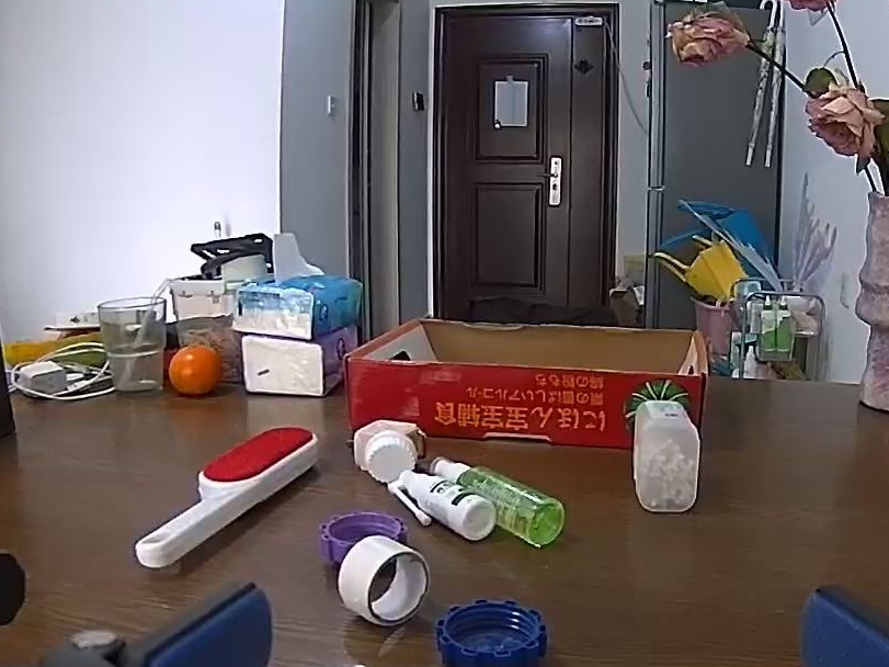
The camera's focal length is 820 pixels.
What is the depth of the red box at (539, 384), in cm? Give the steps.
Actual span ≈ 32.5 cm
Opposite edges: (346, 376), (705, 391)
Apparent span = √((705 - 346)² + (391 - 376)²) = 359 px
Depth = focal length · actual span / apparent span = 820 · 32.5 / 359 = 74.2 cm
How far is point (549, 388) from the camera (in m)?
0.718
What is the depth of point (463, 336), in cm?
95.1
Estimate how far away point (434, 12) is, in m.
4.856
